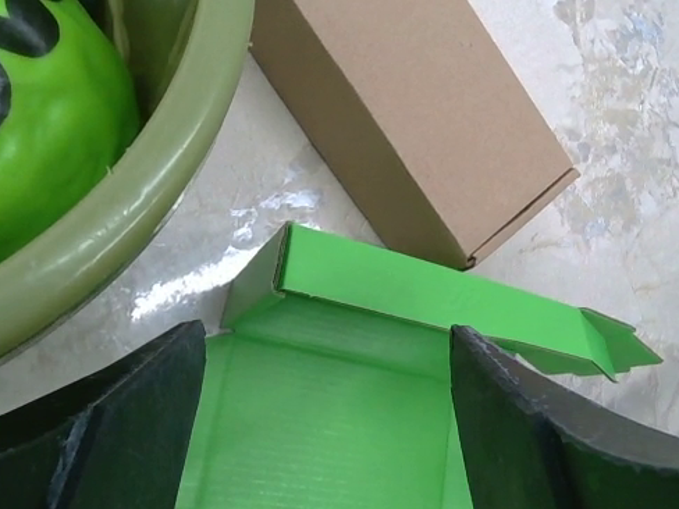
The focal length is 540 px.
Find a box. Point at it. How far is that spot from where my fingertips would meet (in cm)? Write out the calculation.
Where the fingertips would meet: at (325, 336), depth ≈ 14.8 cm
Box: at (372, 46), depth ≈ 24.0 cm
Forward = object depth - fingertip depth = 24.0 - 14.8 = 9.2 cm
Right of the fingertips ≈ 1.6 cm
Down from the fingertips ≈ -11.3 cm
Total distance = √(forward² + right² + down²) = √(9.2² + 1.6² + (-11.3)²) = 14.7 cm
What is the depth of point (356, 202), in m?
0.276
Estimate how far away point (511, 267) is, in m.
0.313
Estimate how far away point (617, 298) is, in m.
0.344
